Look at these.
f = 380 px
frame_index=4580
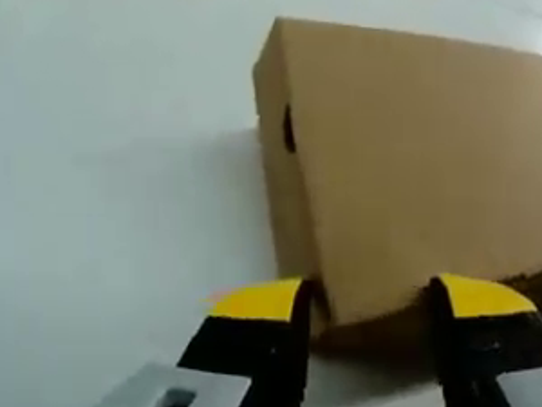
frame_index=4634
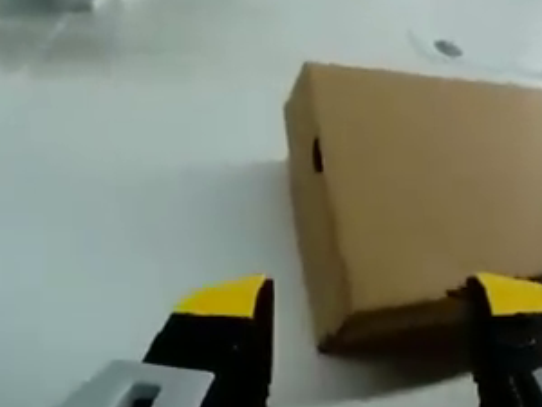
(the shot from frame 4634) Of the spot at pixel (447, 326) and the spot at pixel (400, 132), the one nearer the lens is the spot at pixel (400, 132).
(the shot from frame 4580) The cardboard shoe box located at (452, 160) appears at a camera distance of 14.6 cm.
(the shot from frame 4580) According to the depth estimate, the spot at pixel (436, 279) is 11.2 cm from the camera.
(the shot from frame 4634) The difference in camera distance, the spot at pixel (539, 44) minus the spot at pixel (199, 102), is 18.0 cm.
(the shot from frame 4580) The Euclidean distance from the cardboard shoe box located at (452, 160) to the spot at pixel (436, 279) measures 6.0 cm.
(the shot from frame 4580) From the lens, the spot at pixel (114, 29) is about 29.5 cm away.
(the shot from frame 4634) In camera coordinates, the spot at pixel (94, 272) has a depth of 22.5 cm.
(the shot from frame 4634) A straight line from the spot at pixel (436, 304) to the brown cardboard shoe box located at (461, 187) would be 6.6 cm long.
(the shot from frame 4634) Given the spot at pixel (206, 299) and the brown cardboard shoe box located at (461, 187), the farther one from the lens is the brown cardboard shoe box located at (461, 187).
